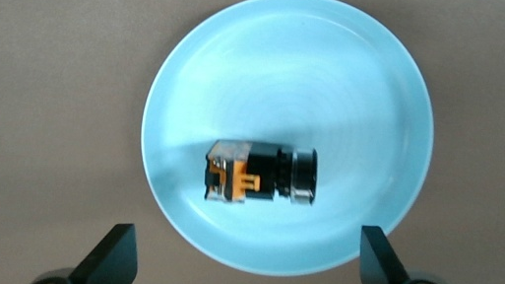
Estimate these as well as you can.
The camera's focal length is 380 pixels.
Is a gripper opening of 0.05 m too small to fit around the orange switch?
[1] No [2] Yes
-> 1
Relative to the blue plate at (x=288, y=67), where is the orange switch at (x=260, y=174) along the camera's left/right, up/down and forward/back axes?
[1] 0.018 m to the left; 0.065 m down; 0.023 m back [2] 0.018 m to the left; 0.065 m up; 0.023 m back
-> 1
